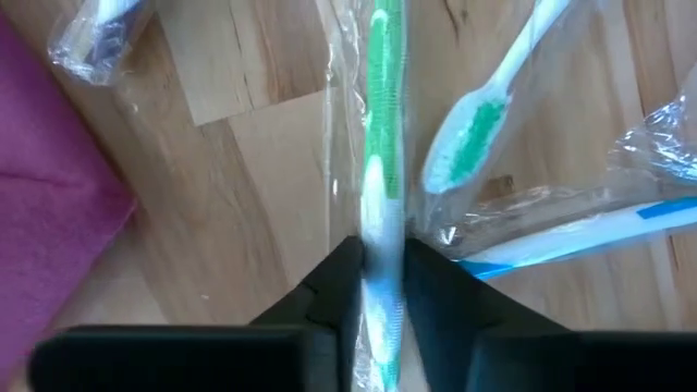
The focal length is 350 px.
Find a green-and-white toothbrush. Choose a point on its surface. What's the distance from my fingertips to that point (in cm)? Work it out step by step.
Where the fingertips would meet: at (383, 260), depth ≈ 11.0 cm
Green-and-white toothbrush: at (383, 175), depth ≈ 9.0 cm
Forward = object depth - fingertip depth = 9.0 - 11.0 = -2.0 cm
Right of the fingertips ≈ -0.2 cm
Down from the fingertips ≈ -2.5 cm
Total distance = √(forward² + right² + down²) = √((-2.0)² + (-0.2)² + (-2.5)²) = 3.2 cm
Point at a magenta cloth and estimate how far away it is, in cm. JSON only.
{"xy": [66, 201], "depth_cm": 8.6}
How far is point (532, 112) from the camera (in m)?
0.10
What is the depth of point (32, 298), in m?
0.09
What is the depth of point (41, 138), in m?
0.09
